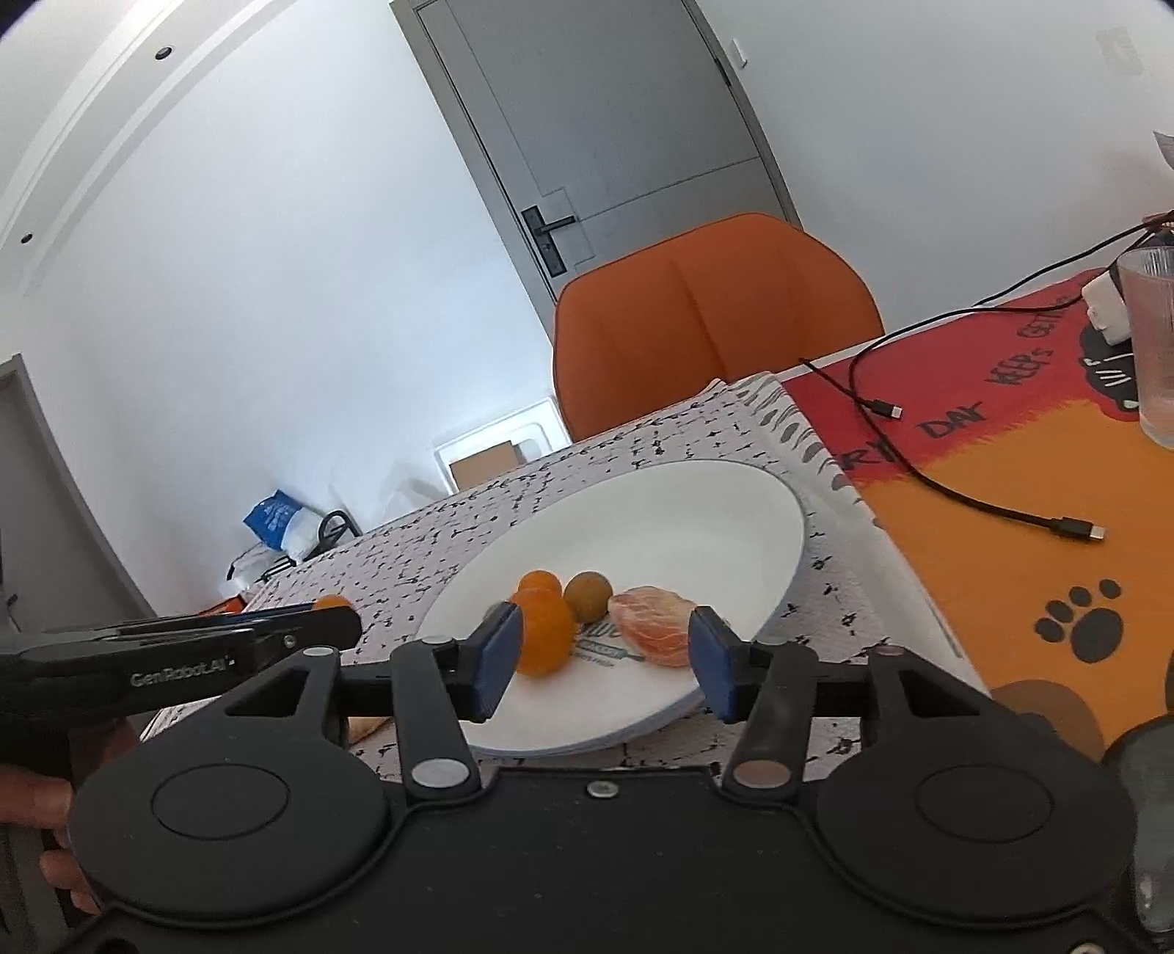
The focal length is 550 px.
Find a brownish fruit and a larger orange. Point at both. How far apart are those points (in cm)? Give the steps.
Brownish fruit: at (588, 596), depth ≈ 27.1 cm
Larger orange: at (545, 631), depth ≈ 24.7 cm
Offset across the image ≈ 2.3 cm
Depth offset = 27.1 - 24.7 = 2.4 cm
Straight-line distance = sqrt(offset across the image^2 + depth offset^2) = sqrt(2.3^2 + 2.4^2) = 3.3 cm
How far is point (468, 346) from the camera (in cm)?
172.7
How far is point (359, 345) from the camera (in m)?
1.727
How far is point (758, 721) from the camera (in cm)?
6.9
